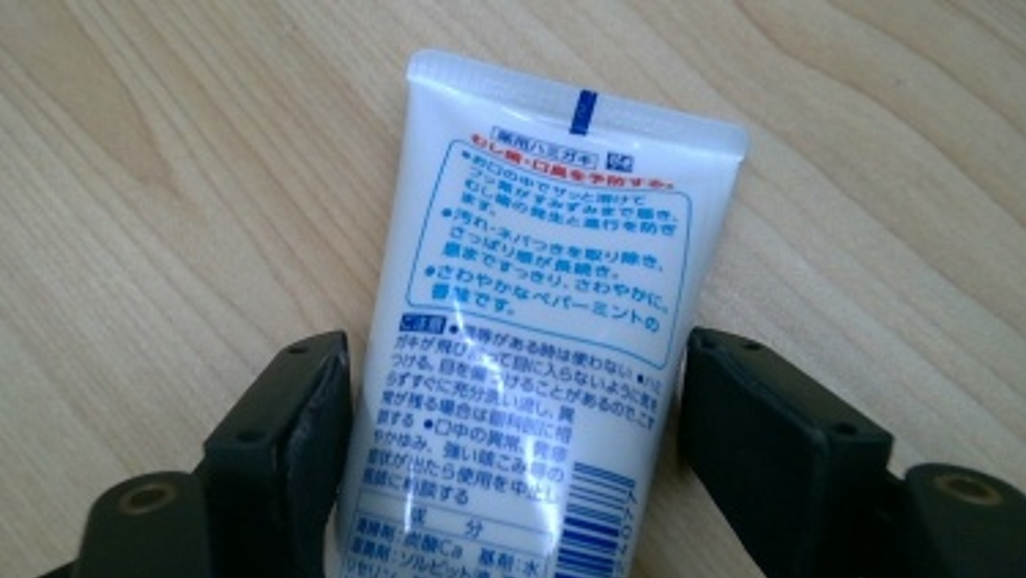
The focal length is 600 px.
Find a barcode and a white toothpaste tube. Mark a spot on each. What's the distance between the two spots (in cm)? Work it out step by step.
Barcode: pixel (600, 491), depth ≈ 7.9 cm
White toothpaste tube: pixel (564, 182), depth ≈ 10.2 cm
Difference across the image ≈ 4.7 cm
Depth difference = 10.2 − 7.9 = 2.3 cm
Straight-line distance = √(difference across the image² + depth difference²) = √(4.7² + 2.3²) = 5.2 cm
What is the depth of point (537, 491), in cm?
7.7
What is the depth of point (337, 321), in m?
0.110
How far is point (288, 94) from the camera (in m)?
0.115
